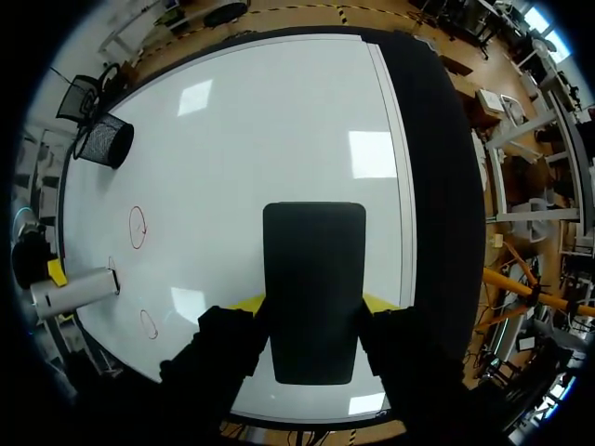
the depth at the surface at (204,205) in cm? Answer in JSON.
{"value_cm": 19}
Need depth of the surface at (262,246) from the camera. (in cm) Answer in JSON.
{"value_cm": 19}
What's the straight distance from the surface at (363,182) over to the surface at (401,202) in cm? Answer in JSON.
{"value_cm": 4}
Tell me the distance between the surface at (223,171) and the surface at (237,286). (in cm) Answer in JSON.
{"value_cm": 12}
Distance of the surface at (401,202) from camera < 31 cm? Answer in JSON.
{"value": true}
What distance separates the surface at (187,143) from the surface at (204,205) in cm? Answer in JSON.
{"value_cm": 9}
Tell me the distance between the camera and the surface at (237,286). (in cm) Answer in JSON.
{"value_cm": 19}
